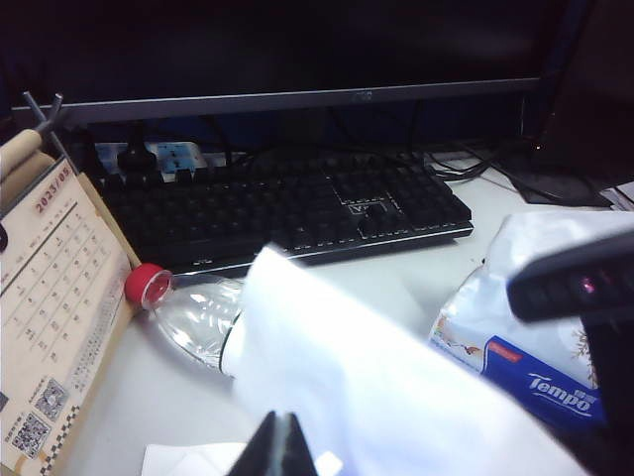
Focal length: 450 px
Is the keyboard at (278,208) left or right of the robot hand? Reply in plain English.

The side of the gripper that the keyboard at (278,208) is on is the left.

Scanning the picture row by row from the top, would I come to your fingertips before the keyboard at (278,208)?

No.

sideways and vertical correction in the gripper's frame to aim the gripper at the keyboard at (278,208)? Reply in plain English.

To line the gripper up with the keyboard at (278,208) in its own frame, it should move 0.041 metres left and 0.113 metres down.

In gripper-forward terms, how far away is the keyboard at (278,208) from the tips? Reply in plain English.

The approach depth from the fingertips to the keyboard at (278,208) is about 0.345 metres.

